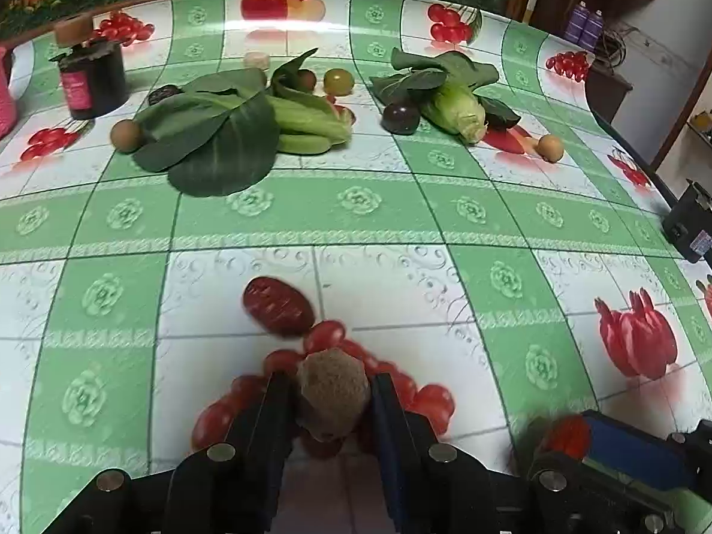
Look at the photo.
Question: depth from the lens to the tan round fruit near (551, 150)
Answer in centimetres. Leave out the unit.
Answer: 25.6

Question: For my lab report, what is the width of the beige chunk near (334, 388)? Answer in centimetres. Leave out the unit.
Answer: 2.2

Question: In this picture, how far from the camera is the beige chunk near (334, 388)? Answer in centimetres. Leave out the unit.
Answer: 11.2

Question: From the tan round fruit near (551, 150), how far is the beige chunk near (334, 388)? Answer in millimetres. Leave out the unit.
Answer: 281

